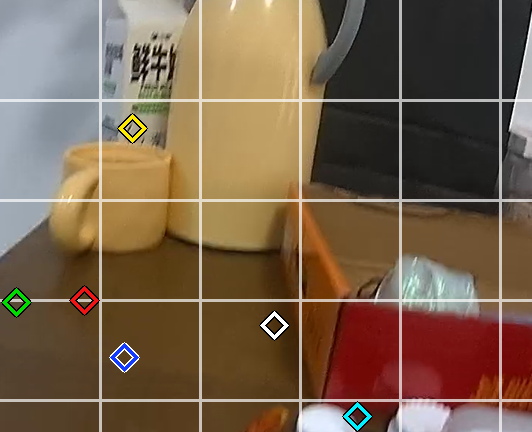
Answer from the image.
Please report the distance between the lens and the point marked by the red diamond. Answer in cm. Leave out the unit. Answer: 38.8
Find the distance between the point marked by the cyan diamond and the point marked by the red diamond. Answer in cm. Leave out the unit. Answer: 20.9
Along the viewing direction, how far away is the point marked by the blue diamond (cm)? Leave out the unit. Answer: 32.6
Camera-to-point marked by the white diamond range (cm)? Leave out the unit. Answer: 39.0
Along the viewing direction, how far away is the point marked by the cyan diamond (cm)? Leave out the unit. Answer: 29.7
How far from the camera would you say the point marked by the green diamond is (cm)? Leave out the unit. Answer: 37.0
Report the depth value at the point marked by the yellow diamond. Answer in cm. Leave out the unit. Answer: 57.2
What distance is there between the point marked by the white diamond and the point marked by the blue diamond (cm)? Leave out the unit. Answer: 11.2
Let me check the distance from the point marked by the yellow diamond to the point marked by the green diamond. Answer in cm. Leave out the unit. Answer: 25.5
